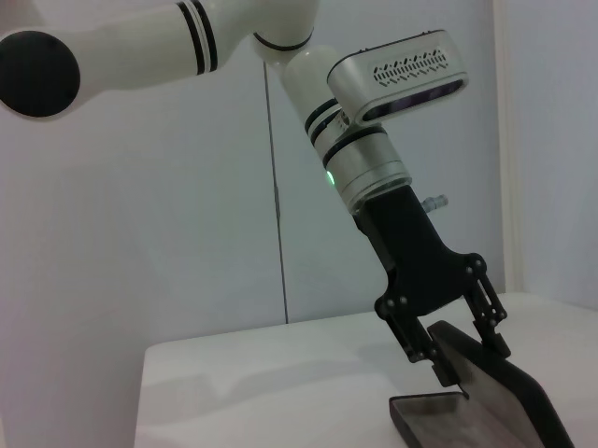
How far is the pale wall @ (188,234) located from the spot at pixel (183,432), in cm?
33.4

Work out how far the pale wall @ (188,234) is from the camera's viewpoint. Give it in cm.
78.3

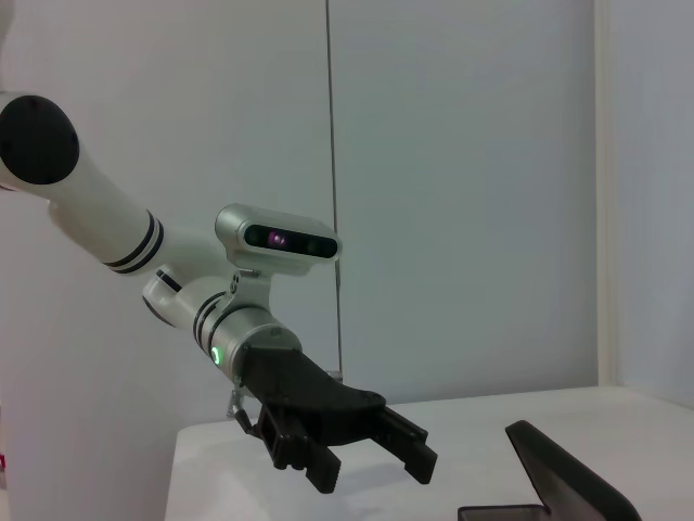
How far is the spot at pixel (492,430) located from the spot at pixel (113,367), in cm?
44.4

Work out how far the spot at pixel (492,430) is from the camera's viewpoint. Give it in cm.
74.6

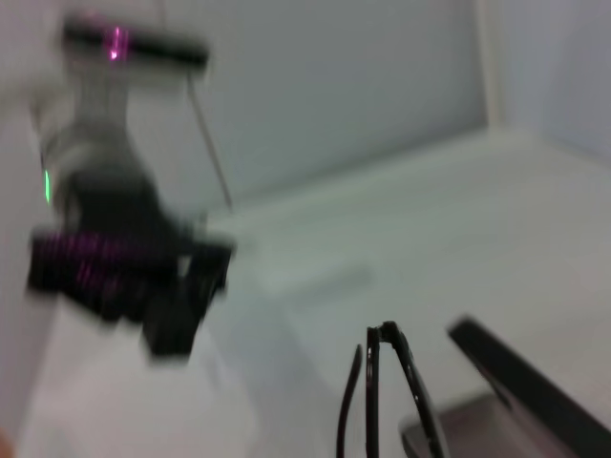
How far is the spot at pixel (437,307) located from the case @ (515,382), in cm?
19.6

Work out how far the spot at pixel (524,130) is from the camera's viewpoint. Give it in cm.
75.4

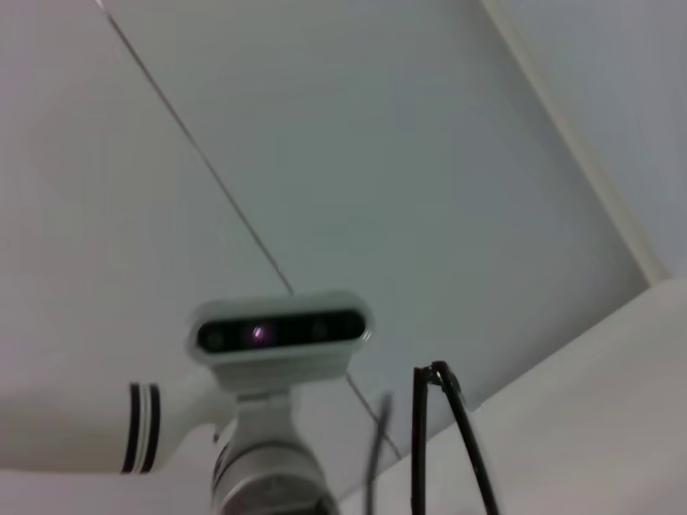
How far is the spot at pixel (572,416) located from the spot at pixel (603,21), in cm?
38.1

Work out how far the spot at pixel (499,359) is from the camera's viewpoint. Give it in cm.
77.1

